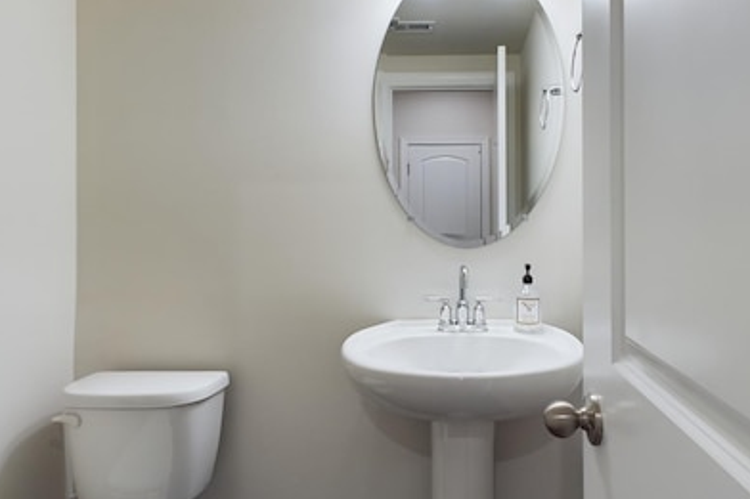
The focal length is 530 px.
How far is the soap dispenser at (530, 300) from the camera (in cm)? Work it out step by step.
Edges: (528, 263), (528, 330)
Physical size ≈ 19.2 cm
Size in pixels = 330 - 263 = 67 px
Distance = focal length · physical size / size in pixels = 530 · 19.2 / 67 = 151.9 cm
